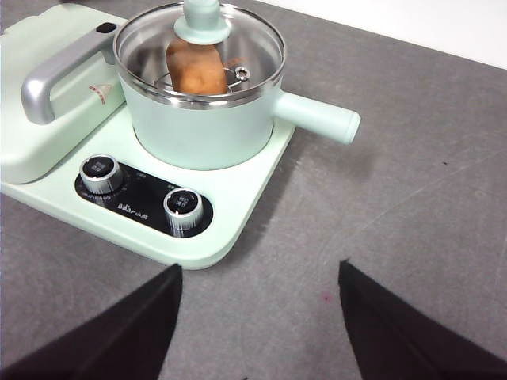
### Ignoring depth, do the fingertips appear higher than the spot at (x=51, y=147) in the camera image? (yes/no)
no

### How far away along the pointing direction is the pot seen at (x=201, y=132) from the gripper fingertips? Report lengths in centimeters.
21.8 cm

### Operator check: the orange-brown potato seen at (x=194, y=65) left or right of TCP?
left

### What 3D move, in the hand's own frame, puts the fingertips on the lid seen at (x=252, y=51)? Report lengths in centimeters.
left 0.8 cm / up 7.0 cm / forward 30.2 cm

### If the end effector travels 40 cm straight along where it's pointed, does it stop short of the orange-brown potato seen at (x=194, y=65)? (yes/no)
no

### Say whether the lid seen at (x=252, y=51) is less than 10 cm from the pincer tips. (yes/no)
no

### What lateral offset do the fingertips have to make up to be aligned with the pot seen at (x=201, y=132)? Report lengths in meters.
left 0.054 m

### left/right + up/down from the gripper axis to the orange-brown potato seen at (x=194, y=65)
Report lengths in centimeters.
left 6.2 cm / up 5.9 cm

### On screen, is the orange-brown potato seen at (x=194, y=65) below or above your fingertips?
above

